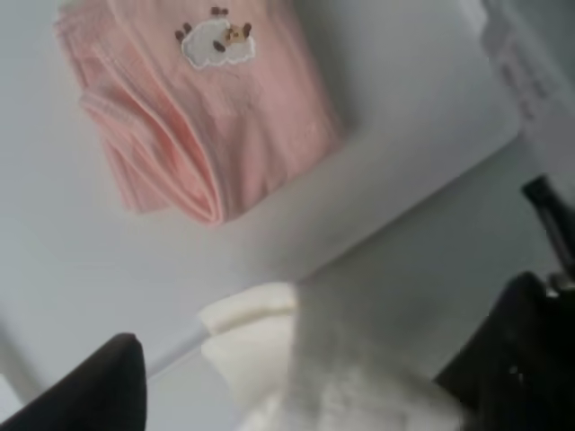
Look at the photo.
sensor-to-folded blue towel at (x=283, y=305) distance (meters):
Not in frame.
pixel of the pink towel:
(x=193, y=117)
